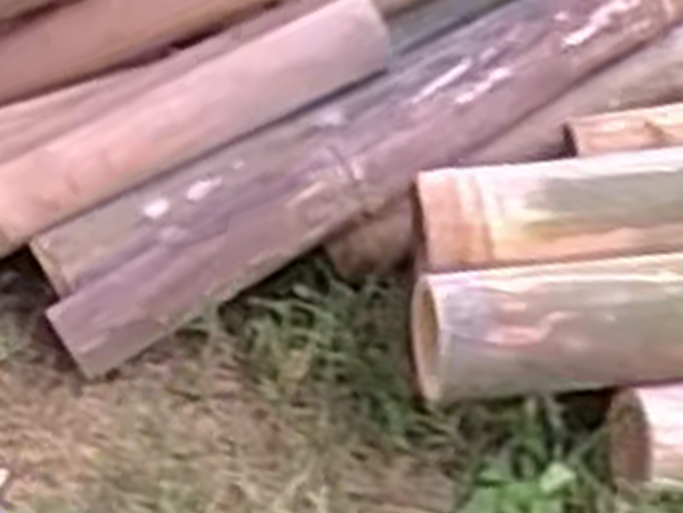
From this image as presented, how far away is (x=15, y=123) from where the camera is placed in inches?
45.53

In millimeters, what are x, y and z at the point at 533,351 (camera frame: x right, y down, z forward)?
(106, 53, 928)

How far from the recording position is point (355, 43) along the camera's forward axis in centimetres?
109.3

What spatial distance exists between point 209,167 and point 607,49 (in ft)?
0.90

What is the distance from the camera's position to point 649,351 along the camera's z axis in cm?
93.5

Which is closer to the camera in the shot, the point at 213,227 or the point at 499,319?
the point at 499,319

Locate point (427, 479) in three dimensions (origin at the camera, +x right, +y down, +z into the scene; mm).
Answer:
(50, 134, 988)

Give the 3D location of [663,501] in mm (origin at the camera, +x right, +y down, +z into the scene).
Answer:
(176, 135, 933)

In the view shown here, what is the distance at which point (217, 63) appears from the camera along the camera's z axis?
111.2 cm

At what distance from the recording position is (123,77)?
115.2 centimetres

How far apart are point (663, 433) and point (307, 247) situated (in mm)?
251

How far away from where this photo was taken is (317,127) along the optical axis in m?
1.08

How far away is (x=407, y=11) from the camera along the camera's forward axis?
3.736ft

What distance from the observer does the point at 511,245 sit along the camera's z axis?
3.156 feet

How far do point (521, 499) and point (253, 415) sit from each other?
0.608 feet

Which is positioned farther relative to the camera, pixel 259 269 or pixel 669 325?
pixel 259 269

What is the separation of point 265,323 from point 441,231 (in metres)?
0.14

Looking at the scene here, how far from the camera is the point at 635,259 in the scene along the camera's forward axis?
96.4 cm

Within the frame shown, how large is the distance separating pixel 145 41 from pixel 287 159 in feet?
0.56

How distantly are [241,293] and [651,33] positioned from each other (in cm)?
32.0

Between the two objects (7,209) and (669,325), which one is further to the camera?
(7,209)
